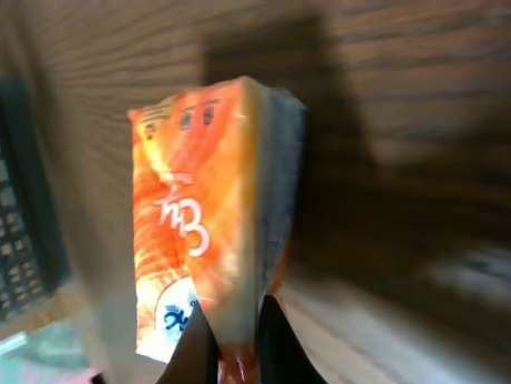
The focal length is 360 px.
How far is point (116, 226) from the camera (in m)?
0.265
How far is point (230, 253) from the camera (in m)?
0.078
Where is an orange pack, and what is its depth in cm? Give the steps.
Pixel: (217, 137)
Edges: (216, 84), (216, 340)
Apparent size = 340 - 84 = 256 px
Real size ≈ 5.7 cm
Depth = focal length · real size / apparent size = 360 · 5.7 / 256 = 8.0 cm
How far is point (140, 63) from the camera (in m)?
0.157
